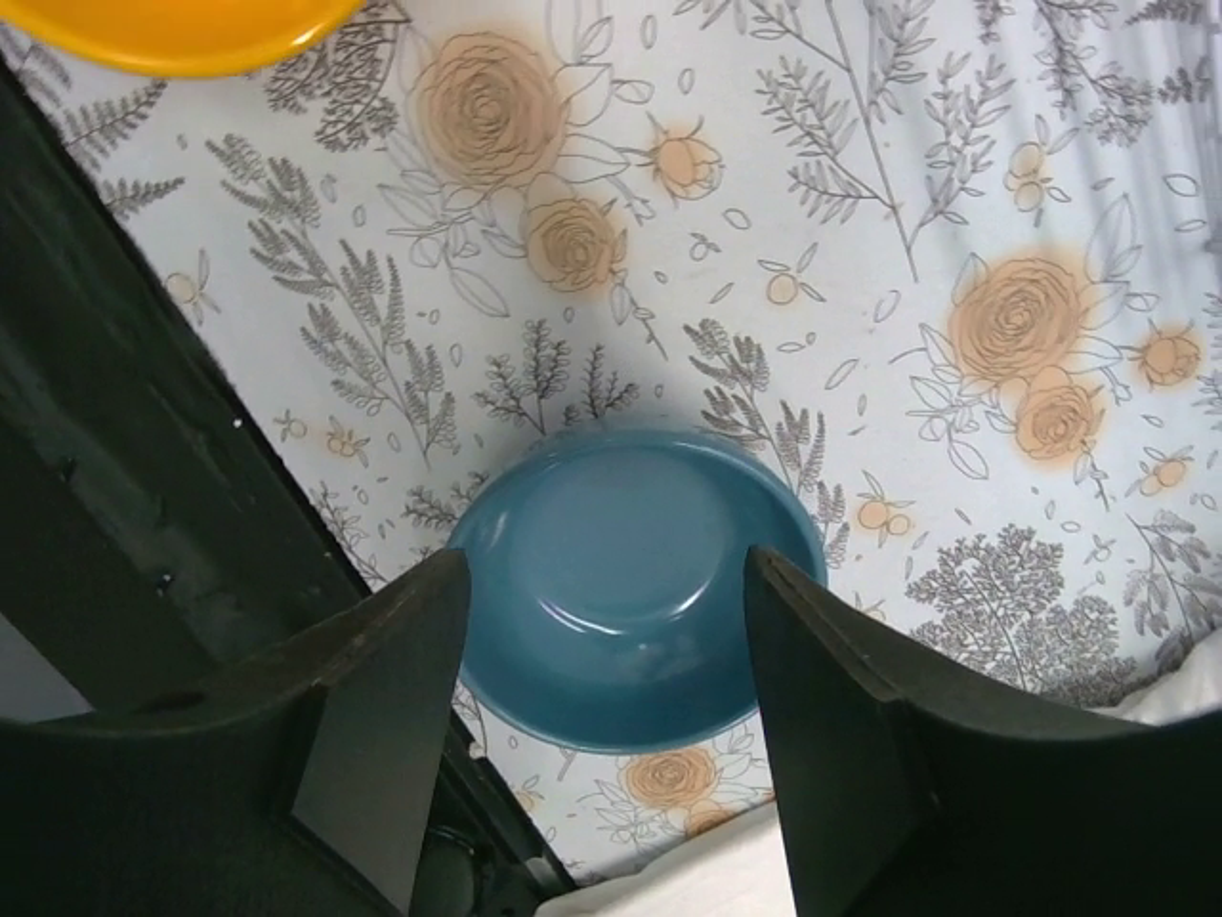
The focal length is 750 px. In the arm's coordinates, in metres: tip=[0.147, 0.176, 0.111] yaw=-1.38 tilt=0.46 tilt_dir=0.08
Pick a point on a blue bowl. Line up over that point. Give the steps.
Blue bowl: pixel (604, 545)
Where the gripper would land: (596, 454)
Offset right in the image ≈ 0.003 m
Offset up in the image ≈ -0.051 m
Image right, in the arm's axes = (cos(yaw), sin(yaw)) = (cos(-1.38), sin(-1.38)) = (0.190, -0.982)
Image up, in the arm's axes = (-sin(yaw), cos(yaw)) = (0.982, 0.190)
Move = offset right × image right + offset up × image up = 0.003 × (0.190, -0.982) + (-0.051) × (0.982, 0.190) = (-0.050, -0.013) m
Goal = tip + move = (0.147, 0.176) + (-0.050, -0.013) = (0.097, 0.163) m
Length of the move = √((-0.050)² + (-0.013)²) = 0.052 m
Lined up before the move (within 0.02 m)? 0.052 ≥ 0.02, so no
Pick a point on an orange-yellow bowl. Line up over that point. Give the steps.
Orange-yellow bowl: pixel (142, 37)
Where the gripper would land: (596, 454)
Offset right in the image ≈ -0.088 m
Offset up in the image ≈ 0.095 m
Image right, in the arm's axes = (cos(yaw), sin(yaw)) = (cos(-1.38), sin(-1.38)) = (0.190, -0.982)
Image up, in the arm's axes = (-sin(yaw), cos(yaw)) = (0.982, 0.190)
Move = offset right × image right + offset up × image up = -0.088 × (0.190, -0.982) + 0.095 × (0.982, 0.190) = (0.077, 0.104) m
Goal = tip + move = (0.147, 0.176) + (0.077, 0.104) = (0.224, 0.280) m
Length of the move = √(0.077² + 0.104²) = 0.129 m
Lined up before the move (within 0.02 m)? 0.129 ≥ 0.02, so no
